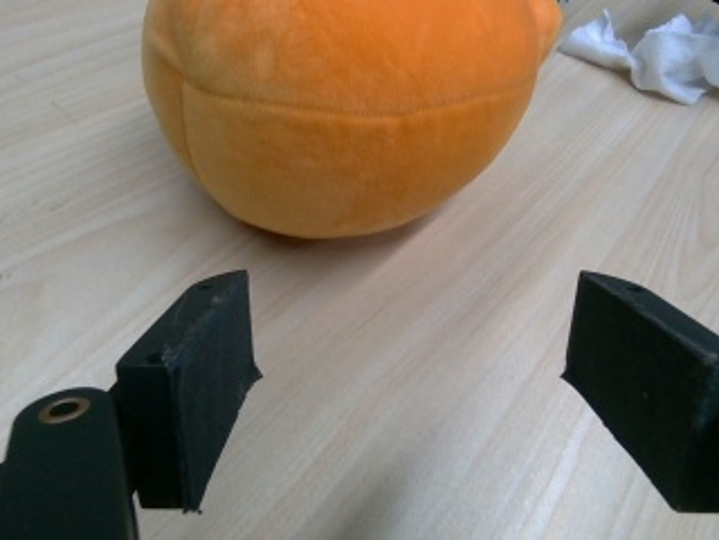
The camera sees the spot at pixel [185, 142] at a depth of 14.5 cm.
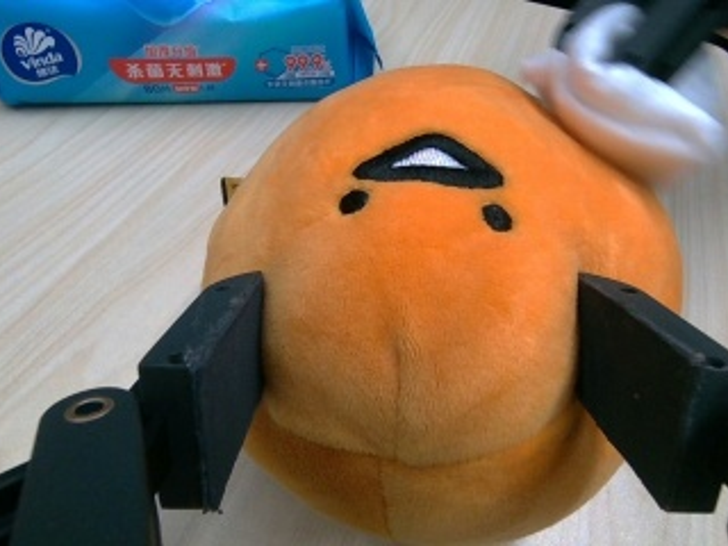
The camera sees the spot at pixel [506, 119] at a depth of 10.1 cm.
